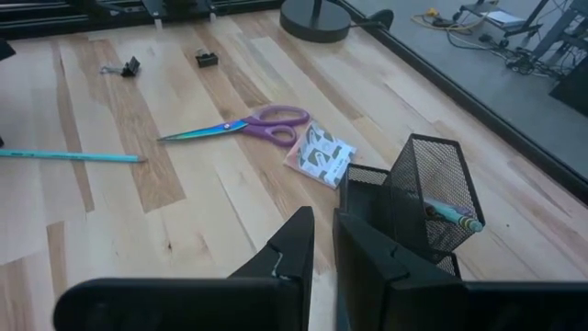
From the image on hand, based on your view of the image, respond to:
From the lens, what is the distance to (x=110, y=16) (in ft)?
1.72

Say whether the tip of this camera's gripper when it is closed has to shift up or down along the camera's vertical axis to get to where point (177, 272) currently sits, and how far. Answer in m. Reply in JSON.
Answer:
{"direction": "down", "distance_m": 0.084}

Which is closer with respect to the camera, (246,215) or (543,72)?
(246,215)

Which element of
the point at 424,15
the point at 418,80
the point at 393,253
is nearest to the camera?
the point at 393,253

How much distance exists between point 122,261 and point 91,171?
0.413 feet

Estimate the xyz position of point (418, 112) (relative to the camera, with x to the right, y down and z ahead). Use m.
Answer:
(0.210, -0.094, 0.508)

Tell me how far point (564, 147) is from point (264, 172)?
2.48m

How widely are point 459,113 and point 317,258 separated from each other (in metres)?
0.39

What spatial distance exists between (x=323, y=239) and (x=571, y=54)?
3535 mm

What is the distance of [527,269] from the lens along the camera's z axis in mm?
345

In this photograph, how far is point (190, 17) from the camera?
0.58 meters

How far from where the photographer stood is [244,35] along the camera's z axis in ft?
1.93

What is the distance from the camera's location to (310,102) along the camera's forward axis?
48.3 cm

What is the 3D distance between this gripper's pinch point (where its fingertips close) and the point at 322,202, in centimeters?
25.8

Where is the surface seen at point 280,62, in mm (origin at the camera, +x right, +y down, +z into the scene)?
(-27, -193, 544)

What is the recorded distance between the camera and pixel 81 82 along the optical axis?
0.44m

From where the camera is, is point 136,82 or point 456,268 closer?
point 456,268

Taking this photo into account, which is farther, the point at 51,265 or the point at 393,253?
the point at 51,265

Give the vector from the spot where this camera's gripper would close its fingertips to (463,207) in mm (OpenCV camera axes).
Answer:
(137, 16, 151)

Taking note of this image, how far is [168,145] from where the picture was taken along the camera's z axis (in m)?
0.39

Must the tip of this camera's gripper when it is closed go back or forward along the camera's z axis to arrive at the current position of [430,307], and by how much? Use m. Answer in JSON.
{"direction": "back", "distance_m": 0.064}

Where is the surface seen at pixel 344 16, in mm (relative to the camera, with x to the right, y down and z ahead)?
(105, -328, 642)

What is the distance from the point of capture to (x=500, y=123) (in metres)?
0.49

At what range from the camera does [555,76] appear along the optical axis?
2.60 metres

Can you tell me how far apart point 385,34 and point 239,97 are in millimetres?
378

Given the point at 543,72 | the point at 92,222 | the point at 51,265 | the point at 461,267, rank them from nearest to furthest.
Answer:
the point at 51,265 → the point at 92,222 → the point at 461,267 → the point at 543,72

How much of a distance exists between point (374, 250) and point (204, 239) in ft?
0.90
